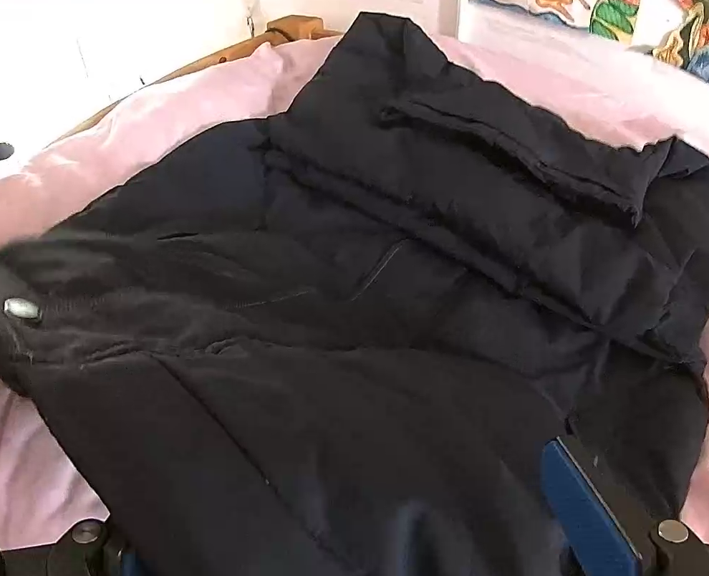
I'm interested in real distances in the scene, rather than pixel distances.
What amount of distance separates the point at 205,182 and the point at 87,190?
0.416ft

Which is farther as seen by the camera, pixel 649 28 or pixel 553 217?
pixel 649 28

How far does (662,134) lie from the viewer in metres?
0.424

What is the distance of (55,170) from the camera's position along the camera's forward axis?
0.370m

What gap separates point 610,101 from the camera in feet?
1.538

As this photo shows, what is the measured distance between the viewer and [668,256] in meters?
0.298

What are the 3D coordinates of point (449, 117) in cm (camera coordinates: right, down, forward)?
(8.5, -15.7, 37.1)

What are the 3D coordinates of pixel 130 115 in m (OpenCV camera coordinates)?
(-0.264, -0.205, 0.437)

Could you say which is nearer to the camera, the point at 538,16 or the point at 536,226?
the point at 536,226

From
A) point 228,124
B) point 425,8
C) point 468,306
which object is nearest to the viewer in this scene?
point 468,306

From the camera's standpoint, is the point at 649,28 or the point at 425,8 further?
the point at 425,8

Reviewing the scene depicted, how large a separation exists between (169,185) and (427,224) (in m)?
0.219

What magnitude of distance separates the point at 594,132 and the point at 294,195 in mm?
357

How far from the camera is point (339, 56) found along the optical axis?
0.454 meters

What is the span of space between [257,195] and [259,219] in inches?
1.00

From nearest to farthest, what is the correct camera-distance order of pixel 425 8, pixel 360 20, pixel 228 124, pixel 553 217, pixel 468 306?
pixel 468 306
pixel 553 217
pixel 228 124
pixel 360 20
pixel 425 8

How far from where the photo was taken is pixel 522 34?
1.774 ft

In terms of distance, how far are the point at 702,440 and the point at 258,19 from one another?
1.077 metres

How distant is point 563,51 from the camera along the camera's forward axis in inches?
20.32

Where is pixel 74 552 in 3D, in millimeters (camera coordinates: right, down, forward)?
(-57, 51, 62)

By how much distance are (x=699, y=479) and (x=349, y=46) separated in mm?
541

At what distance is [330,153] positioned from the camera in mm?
392

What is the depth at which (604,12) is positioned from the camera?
432 mm
